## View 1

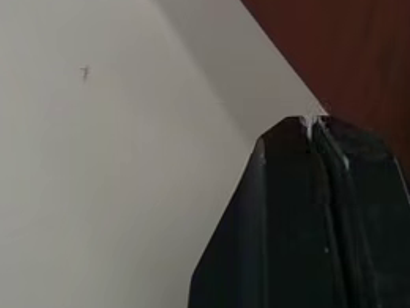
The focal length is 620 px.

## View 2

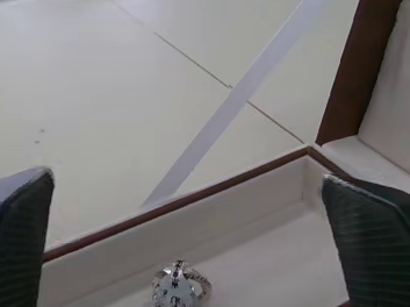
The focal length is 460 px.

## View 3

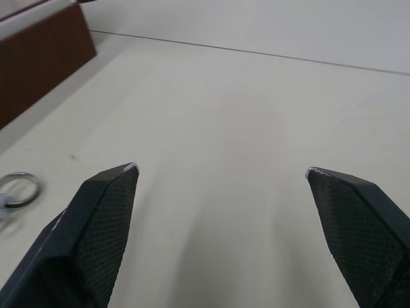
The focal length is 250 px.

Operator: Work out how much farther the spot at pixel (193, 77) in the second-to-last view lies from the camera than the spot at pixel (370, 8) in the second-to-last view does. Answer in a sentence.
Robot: The depth of the spot at pixel (193, 77) in the second-to-last view exceeds that of the spot at pixel (370, 8) in the second-to-last view by 19.6 centimeters.
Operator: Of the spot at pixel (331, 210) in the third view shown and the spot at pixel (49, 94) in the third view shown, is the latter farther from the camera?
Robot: yes
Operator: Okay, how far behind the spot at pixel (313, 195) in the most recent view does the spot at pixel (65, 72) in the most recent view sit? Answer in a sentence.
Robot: The depth gap between the spot at pixel (313, 195) in the most recent view and the farther spot at pixel (65, 72) in the most recent view is 13.5 centimeters.
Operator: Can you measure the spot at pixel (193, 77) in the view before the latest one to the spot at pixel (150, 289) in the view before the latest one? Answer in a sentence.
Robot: Taking depth into account, the spot at pixel (193, 77) in the view before the latest one and the spot at pixel (150, 289) in the view before the latest one are 23.3 centimeters apart.
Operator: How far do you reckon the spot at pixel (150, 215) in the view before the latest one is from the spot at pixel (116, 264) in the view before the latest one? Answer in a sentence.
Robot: Between the spot at pixel (150, 215) in the view before the latest one and the spot at pixel (116, 264) in the view before the latest one, the distance is 2.2 centimeters.
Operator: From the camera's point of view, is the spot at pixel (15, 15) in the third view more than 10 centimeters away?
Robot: yes
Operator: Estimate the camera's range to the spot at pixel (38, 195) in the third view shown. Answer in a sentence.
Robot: From where the picture was taken, the spot at pixel (38, 195) in the third view shown is about 14.4 centimeters away.
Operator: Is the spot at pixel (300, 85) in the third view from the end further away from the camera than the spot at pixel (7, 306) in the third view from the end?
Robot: yes
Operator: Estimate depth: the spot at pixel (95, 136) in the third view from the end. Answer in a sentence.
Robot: The distance from the camera to the spot at pixel (95, 136) in the third view from the end comes out to 13.4 centimeters.
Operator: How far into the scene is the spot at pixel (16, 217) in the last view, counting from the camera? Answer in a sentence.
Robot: The range from the camera to the spot at pixel (16, 217) in the last view is 13.6 centimeters.
